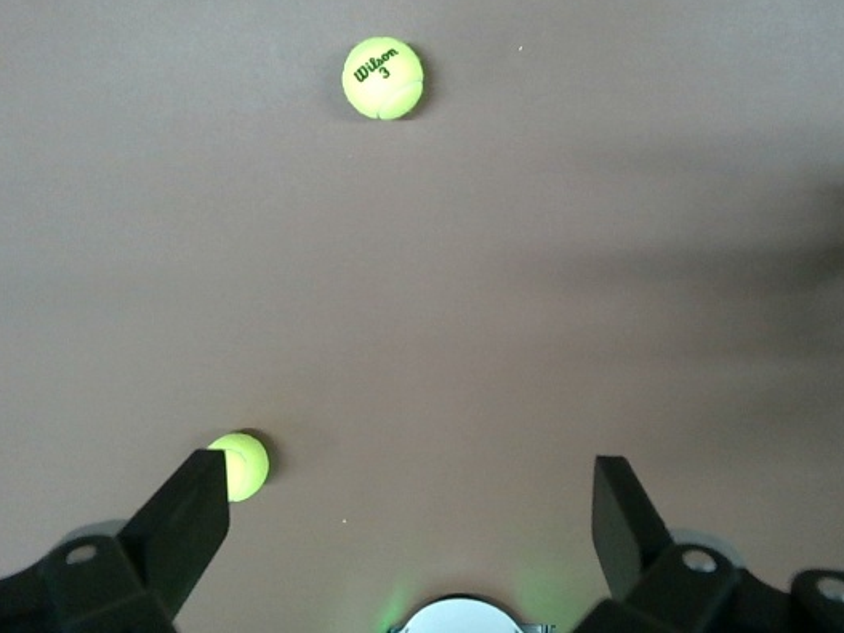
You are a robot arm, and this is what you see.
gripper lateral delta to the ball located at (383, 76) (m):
left 0.05
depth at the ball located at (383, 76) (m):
0.51
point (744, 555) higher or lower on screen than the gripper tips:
lower
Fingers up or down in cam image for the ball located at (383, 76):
up
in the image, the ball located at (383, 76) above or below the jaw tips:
above
